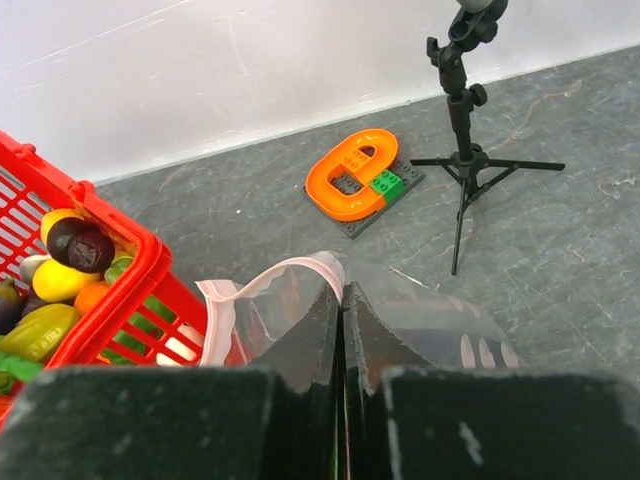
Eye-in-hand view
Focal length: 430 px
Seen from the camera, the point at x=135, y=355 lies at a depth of thirteen inches.
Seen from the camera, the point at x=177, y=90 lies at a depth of twenty-eight inches.
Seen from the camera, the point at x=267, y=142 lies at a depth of twenty-nine inches.
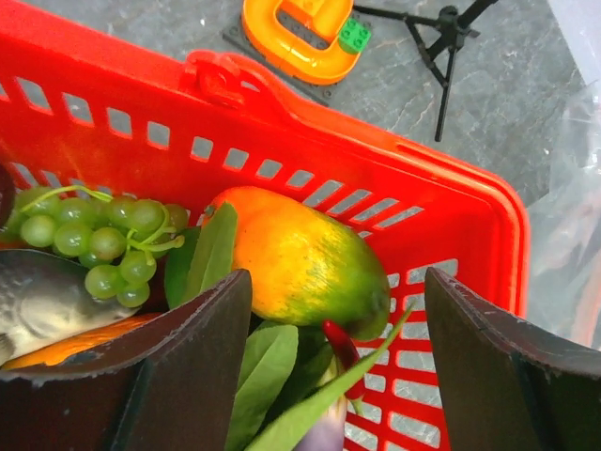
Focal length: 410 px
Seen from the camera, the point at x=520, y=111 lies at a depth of twenty-one inches.
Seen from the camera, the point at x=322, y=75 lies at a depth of seventeen inches.
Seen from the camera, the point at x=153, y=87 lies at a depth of six inches.
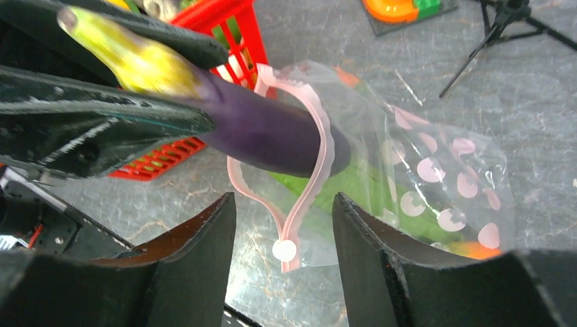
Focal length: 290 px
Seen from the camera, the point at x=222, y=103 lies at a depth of five inches.
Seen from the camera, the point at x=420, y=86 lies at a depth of seventeen inches.
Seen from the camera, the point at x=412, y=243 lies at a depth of three inches.
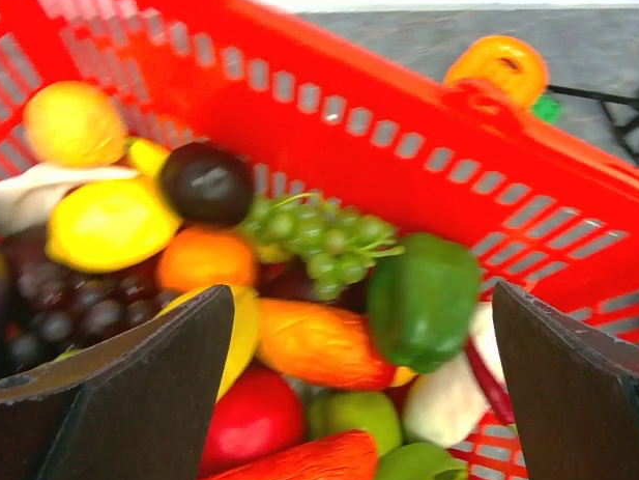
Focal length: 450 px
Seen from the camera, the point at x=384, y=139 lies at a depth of ten inches.
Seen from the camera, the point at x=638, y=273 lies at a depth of nine inches.
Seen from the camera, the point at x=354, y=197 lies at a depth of thirteen inches.
